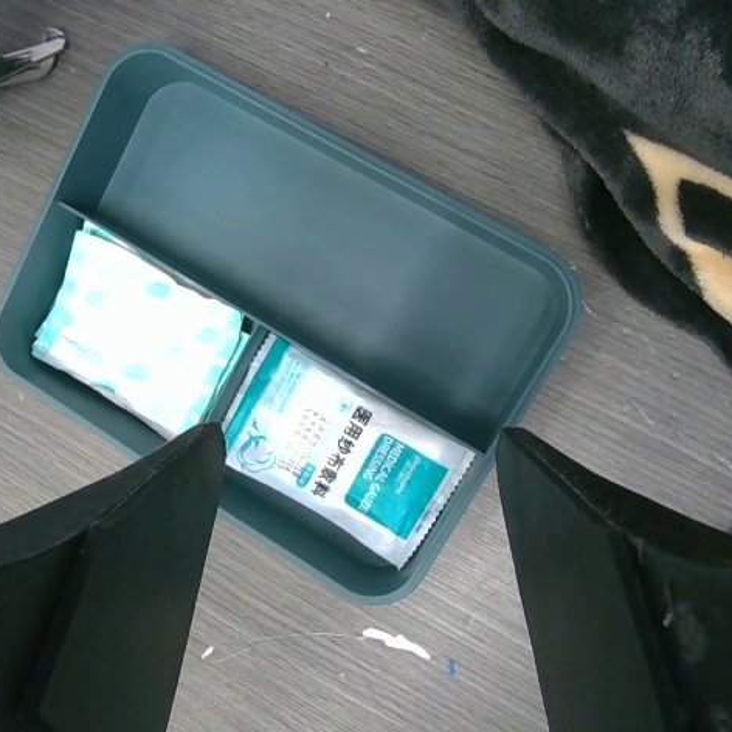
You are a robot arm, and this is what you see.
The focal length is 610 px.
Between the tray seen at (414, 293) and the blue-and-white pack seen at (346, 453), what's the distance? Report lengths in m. ~0.073 m
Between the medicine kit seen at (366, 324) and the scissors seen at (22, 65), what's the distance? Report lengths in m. ~0.203 m
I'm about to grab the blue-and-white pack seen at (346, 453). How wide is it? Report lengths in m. ~0.055 m
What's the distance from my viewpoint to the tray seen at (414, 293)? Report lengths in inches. ~10.2 in
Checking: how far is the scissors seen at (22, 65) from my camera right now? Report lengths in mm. ~281 mm
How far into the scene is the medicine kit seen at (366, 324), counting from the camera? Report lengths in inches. ~10.3 in
